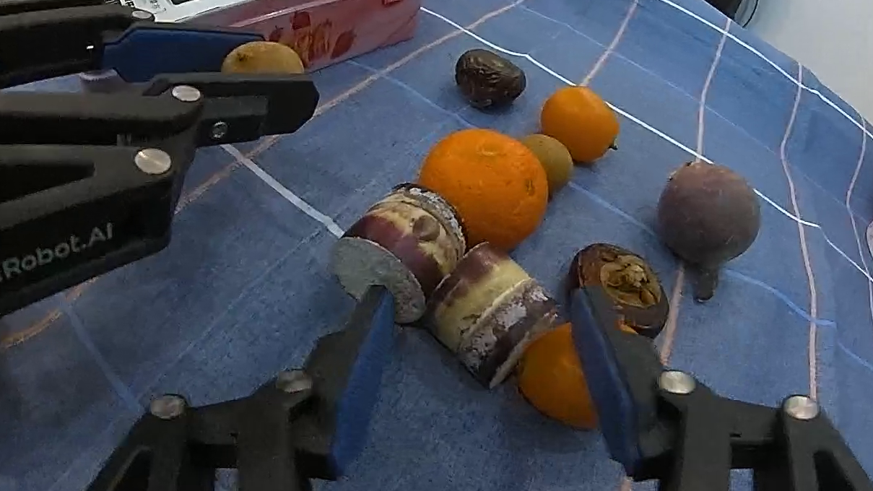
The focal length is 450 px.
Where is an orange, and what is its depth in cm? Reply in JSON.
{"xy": [555, 388], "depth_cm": 11.1}
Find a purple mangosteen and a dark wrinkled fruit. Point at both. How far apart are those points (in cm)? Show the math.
Purple mangosteen: at (710, 215), depth ≈ 16.6 cm
Dark wrinkled fruit: at (490, 78), depth ≈ 21.6 cm
Difference across the image ≈ 11.1 cm
Depth difference = 21.6 − 16.6 = 5.0 cm
Distance = √(difference across the image² + depth difference²) = √(11.1² + 5.0²) = 12.2 cm
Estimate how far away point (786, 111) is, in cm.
32.6
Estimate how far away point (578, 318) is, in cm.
10.2
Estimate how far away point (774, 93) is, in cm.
33.0
